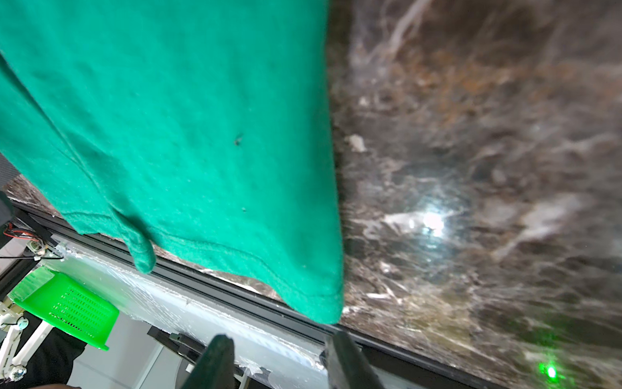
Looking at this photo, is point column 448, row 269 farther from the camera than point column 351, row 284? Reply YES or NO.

NO

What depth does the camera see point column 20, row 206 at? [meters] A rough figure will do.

~0.28 m

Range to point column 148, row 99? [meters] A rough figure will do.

~0.07 m

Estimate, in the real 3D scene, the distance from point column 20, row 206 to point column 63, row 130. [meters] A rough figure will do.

~0.31 m

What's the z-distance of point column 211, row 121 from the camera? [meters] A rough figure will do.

~0.07 m

